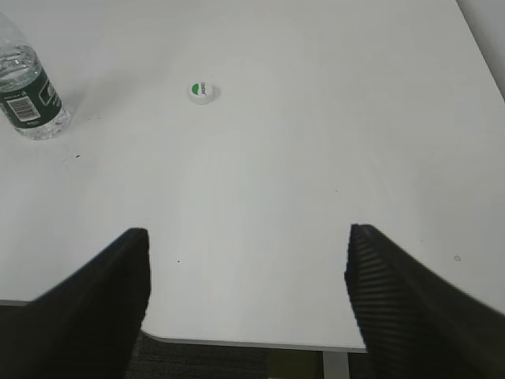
Question: Give the distance from the end effector fingertips to the white cap. In meters, please. Leave out the unit.
Answer: 0.393

Question: Would lining up on the bottle mean heading right? (Y/N)
Answer: N.

Question: what's the forward distance to the bottle from the fingertips along the gripper's pointing direction
In meters, please. Leave out the unit.
Answer: 0.307

